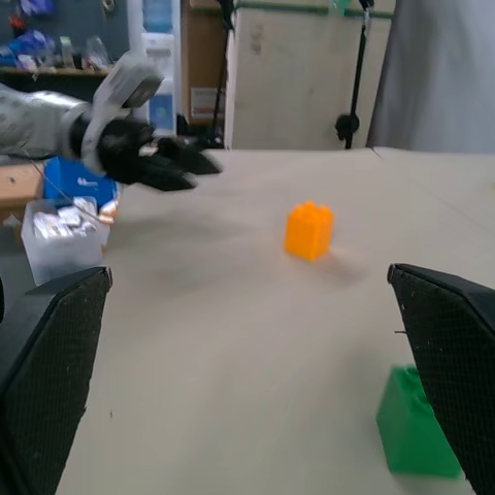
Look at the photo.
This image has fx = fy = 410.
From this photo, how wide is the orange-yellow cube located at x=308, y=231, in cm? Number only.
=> 4
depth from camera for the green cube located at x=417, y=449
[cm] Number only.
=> 18
